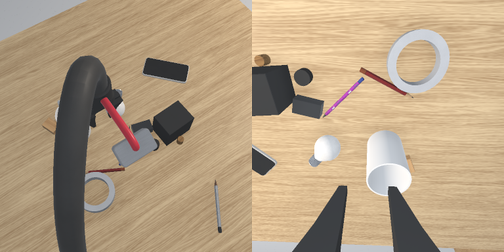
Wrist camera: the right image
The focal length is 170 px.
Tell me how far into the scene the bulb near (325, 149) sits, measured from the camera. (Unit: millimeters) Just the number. 353
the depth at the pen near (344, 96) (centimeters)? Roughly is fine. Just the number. 35
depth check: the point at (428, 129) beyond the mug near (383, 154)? yep
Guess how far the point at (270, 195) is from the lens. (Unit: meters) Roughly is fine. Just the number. 0.49
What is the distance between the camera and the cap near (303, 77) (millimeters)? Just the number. 314
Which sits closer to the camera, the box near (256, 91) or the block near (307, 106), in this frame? box
